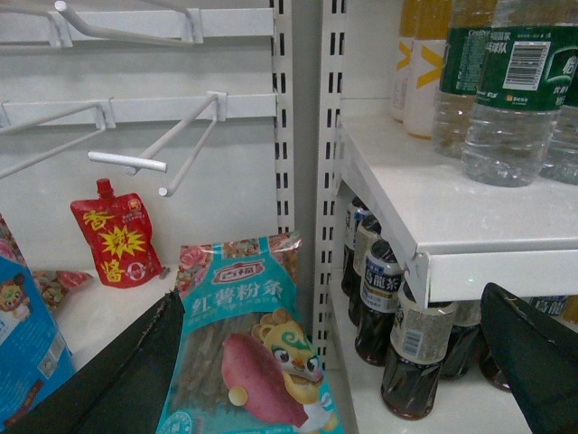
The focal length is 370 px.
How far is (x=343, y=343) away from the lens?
0.54 metres

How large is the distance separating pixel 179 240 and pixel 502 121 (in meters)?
0.49

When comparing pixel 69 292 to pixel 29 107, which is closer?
pixel 29 107

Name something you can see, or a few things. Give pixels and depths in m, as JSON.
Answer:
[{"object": "red spouted pouch", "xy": [118, 237], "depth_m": 0.536}]

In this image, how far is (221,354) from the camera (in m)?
0.39

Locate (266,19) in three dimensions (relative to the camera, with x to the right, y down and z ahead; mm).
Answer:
(-38, -251, 436)

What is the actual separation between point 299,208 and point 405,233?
0.38 metres

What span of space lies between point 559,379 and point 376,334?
1.374 feet

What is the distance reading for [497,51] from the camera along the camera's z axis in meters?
0.27

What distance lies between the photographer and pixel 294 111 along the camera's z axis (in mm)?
536

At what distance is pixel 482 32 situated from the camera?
0.981 feet

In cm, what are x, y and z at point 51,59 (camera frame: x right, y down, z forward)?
(-30.8, -20.9, 44.7)

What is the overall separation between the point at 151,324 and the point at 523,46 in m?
0.30

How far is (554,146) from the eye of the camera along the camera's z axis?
306mm

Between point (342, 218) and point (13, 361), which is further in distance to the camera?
point (342, 218)

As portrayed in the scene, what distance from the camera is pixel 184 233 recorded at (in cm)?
59.9

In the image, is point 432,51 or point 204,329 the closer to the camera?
point 432,51

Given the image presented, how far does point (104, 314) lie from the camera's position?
0.52m
